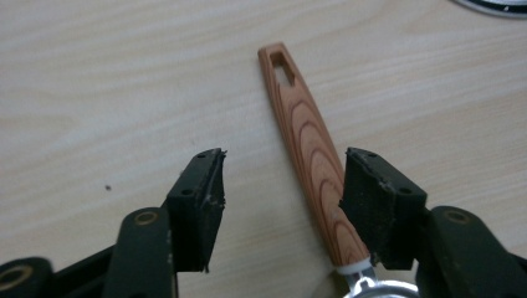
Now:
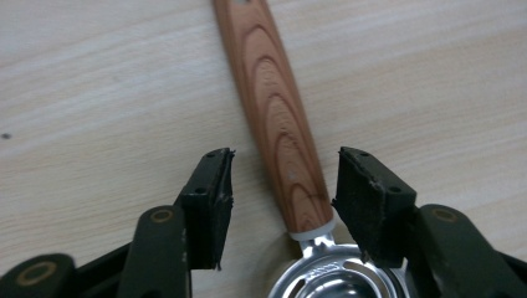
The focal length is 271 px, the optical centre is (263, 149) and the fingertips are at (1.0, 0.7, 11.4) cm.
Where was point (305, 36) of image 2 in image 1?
[336, 107]
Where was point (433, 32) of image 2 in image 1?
[436, 100]
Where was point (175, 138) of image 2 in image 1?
[237, 188]
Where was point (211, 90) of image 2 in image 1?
[265, 149]
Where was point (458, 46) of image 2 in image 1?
[458, 109]
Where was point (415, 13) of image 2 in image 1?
[419, 87]
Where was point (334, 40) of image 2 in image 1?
[359, 109]
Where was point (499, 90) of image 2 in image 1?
[502, 141]
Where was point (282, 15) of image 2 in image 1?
[318, 94]
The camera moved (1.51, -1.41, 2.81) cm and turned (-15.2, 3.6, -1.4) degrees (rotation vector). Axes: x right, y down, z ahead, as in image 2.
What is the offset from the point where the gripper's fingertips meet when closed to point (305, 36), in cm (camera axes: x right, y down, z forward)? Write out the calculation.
Match in image 1: (336, 107)
Lens distortion: small
Corrected for the turn = (336, 107) rotated by (15.2, -3.6, 1.4) degrees = (325, 31)
Shift in x = 325 - 305 = 20 px
Pixels from centre = 325 - 263 = 62 px
Depth = (focal length * move right - pixels from centre * move ahead) / shift = (271 * 1.51 - 62 * 2.81) / 20 = (409.21 - 174.22) / 20 = 234.99 / 20 = 11.7 cm
Right of the camera = (x - centre x) * depth / focal length = (305 - 263) * 11.7 / 271 = 1.8 cm
Down from the camera = (y - centre y) * depth / focal length = (36 - 149) * 11.7 / 271 = -4.9 cm
From the fingertips = (right, down, depth) - fingertips = (1.8, -4.9, 11.7) - (1.0, 0.7, 11.4) = (0.8, -5.6, 0.3) cm
Is that point where the fingertips would close? no
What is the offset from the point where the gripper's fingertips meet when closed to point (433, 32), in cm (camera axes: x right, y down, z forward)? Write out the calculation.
Match in image 1: (436, 100)
Lens distortion: small
Corrected for the turn = (436, 100) rotated by (15.2, -3.6, 1.4) degrees = (428, 28)
Shift in x = 428 - 433 = -5 px, too small to triangulate
Depth: about 12.5 cm
Right of the camera = (x - centre x) * depth / focal length = (433 - 263) * 12.5 / 271 = 7.8 cm
Down from the camera = (y - centre y) * depth / focal length = (32 - 149) * 12.5 / 271 = -5.4 cm
From the fingertips = (right, down, depth) - fingertips = (7.8, -5.4, 12.5) - (1.0, 0.7, 11.4) = (6.8, -6.1, 1.1) cm
Is that point where the fingertips would close? no
